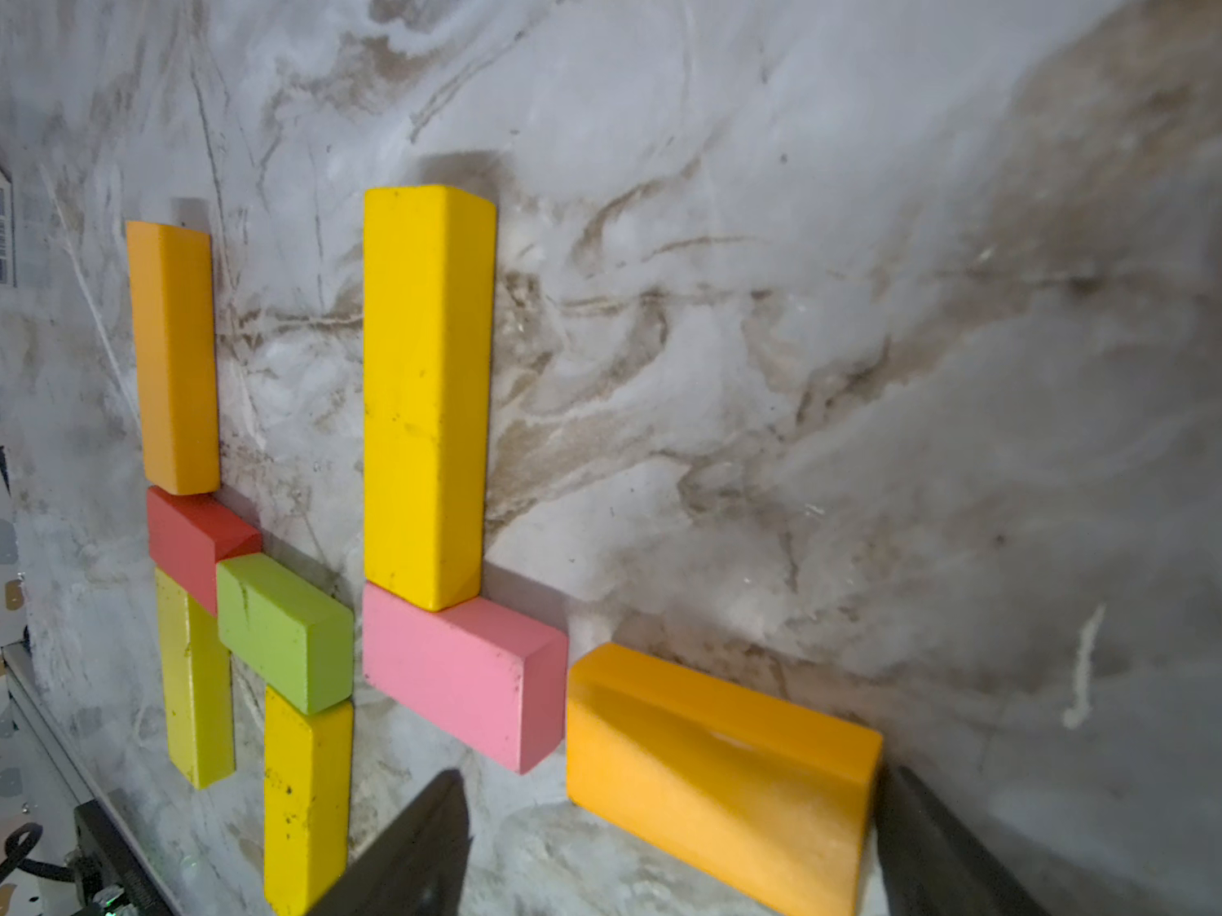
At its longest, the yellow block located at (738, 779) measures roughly 58 millimetres.
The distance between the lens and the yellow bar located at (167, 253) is 187 millimetres.
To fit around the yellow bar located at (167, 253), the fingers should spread 28 millimetres.
